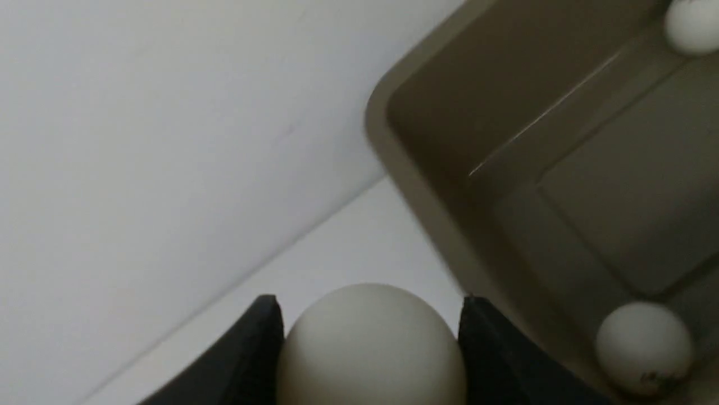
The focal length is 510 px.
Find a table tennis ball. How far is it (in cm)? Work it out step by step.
Position in the image: (645, 350)
Edges: (607, 375), (680, 320)
Span in the image = sqrt((680 - 607)^2 + (375 - 320)^2) = 91 px
Real span: about 3.8 cm
Distance = focal length * real span / span in the image = 510 * 3.8 / 91 = 21.3 cm
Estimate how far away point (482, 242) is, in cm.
24.9
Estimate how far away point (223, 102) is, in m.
0.269
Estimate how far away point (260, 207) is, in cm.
34.7
